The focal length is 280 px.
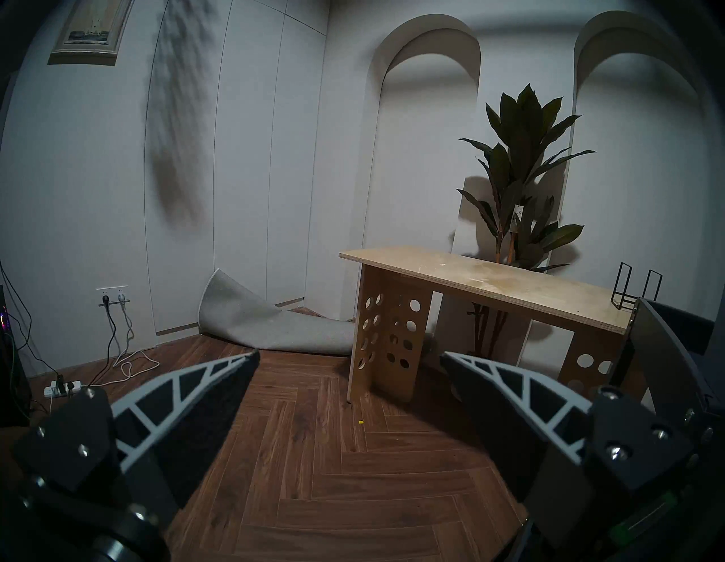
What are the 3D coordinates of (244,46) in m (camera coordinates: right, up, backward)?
(-0.690, 1.430, -1.450)

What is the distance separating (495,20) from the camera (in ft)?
3.88

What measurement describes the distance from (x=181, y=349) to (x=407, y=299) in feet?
4.43

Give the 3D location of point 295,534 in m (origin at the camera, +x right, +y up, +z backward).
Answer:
(-0.184, -0.761, -0.699)

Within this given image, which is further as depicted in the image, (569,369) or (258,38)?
(258,38)

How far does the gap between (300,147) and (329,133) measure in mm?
240

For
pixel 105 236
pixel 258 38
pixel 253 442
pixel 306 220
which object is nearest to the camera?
pixel 253 442

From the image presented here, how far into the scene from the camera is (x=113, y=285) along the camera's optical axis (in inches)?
50.17

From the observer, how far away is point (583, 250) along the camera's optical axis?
4.234 feet

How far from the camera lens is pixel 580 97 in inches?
45.71

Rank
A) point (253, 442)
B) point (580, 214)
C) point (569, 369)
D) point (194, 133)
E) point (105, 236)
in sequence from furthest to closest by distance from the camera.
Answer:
point (194, 133), point (580, 214), point (105, 236), point (253, 442), point (569, 369)

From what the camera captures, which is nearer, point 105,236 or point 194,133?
point 105,236

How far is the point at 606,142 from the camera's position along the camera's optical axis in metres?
1.13

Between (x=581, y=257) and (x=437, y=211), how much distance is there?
865 mm

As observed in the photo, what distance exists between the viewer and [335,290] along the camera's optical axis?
7.359ft

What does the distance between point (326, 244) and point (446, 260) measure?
3.948 ft

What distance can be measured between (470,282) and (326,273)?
5.023 feet

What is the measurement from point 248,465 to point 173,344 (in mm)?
1018

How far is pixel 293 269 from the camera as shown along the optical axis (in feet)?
7.46

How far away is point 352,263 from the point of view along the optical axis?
2174 millimetres

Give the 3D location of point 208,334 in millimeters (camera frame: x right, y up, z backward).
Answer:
(-982, -367, -1752)

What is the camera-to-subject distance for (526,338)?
139.4cm

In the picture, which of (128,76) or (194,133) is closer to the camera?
(128,76)
